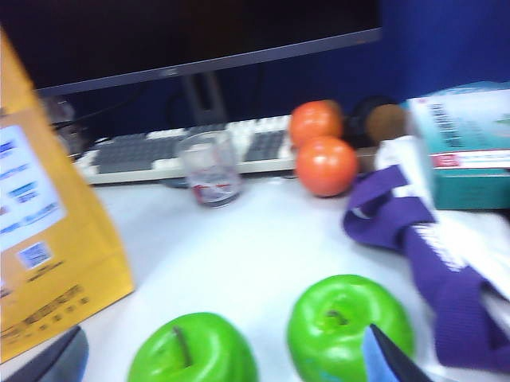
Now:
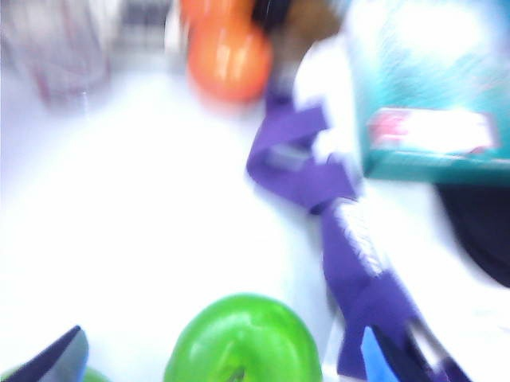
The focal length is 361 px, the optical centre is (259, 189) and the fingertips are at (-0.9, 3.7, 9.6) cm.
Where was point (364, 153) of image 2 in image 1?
[434, 188]
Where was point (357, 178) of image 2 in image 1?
[431, 208]
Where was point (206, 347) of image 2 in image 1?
[312, 305]
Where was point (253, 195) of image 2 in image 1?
[351, 250]
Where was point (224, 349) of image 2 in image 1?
[325, 305]
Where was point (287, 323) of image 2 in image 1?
[376, 286]
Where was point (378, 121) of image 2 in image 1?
[437, 159]
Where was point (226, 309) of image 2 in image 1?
[326, 281]
